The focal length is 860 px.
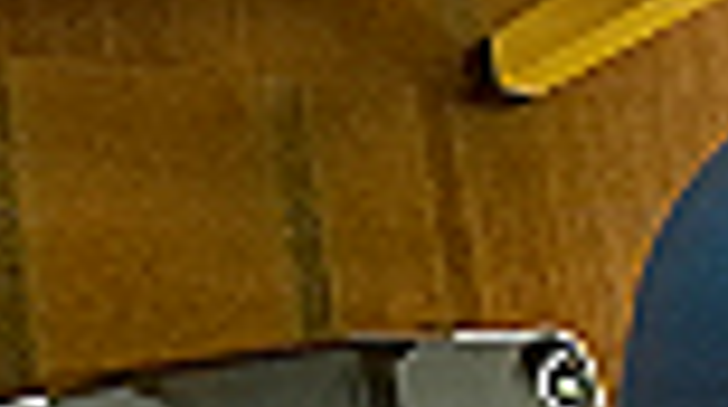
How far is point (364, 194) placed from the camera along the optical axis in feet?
3.482

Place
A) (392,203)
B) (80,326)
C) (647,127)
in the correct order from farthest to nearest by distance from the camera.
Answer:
(647,127) > (392,203) > (80,326)

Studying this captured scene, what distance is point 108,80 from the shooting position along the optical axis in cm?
94.1

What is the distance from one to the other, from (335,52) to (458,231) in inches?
10.96

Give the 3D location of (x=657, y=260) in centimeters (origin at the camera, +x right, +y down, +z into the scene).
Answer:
(4.7, 0.9, 13.3)

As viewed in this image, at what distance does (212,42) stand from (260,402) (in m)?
0.465

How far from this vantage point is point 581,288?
3.951 ft

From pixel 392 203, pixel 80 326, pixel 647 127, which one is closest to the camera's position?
pixel 80 326

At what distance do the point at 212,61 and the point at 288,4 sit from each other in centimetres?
12.8

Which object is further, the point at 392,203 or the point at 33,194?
the point at 392,203

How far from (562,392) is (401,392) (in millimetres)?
166

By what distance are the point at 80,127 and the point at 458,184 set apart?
1.529ft

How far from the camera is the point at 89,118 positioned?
92.4cm

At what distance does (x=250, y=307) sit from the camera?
96.5 centimetres

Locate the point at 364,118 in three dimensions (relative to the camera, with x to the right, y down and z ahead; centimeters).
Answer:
(0.2, -10.7, 108.3)

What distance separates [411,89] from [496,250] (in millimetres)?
243

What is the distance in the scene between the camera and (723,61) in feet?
4.836

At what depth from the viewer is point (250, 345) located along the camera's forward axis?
956 millimetres

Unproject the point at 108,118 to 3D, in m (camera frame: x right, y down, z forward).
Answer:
(-0.260, -0.089, 0.933)

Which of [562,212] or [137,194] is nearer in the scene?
[137,194]

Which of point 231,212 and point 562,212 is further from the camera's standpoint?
point 562,212

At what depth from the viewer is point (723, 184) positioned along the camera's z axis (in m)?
0.124

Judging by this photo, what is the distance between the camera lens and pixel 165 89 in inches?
38.12
